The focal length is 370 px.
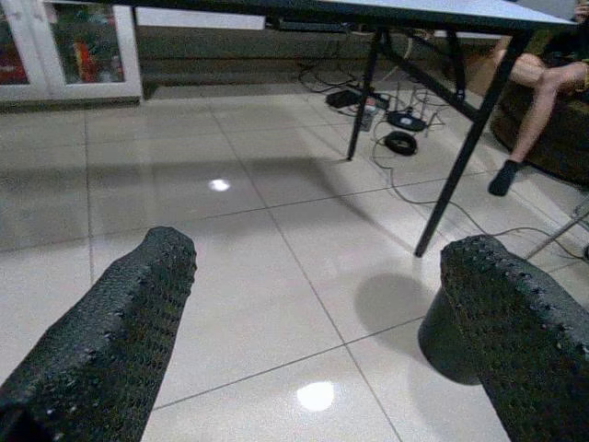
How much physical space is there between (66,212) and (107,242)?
0.194 m

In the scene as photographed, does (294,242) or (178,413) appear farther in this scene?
(294,242)

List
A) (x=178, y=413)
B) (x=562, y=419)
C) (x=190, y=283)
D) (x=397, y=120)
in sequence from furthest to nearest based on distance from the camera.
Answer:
1. (x=397, y=120)
2. (x=178, y=413)
3. (x=190, y=283)
4. (x=562, y=419)

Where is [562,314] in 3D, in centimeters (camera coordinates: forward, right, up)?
(6.5, 4.7, -1.7)

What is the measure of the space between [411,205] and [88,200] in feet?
3.532

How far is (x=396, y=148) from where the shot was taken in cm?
163.2

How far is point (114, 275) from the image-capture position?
0.242 ft

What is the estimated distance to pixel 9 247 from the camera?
987 mm

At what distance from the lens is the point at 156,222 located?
3.697ft

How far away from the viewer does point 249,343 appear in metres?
0.866

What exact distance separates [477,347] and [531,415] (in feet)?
0.062

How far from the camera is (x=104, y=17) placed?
1.405 meters

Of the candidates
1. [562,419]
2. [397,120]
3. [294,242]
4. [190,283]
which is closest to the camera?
[562,419]

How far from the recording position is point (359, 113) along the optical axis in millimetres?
1425

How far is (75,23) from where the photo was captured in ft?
4.536

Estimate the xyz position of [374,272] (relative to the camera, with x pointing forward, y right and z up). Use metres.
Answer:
(1.075, 0.226, -0.163)

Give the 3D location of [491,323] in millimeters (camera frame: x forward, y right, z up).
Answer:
(81, 43, -24)

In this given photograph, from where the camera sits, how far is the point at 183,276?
94 mm

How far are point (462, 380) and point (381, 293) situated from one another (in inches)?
11.02

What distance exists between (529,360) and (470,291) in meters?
0.023

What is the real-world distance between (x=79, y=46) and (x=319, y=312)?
135.2 centimetres

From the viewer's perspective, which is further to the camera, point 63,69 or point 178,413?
point 63,69

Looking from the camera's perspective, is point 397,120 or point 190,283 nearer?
point 190,283
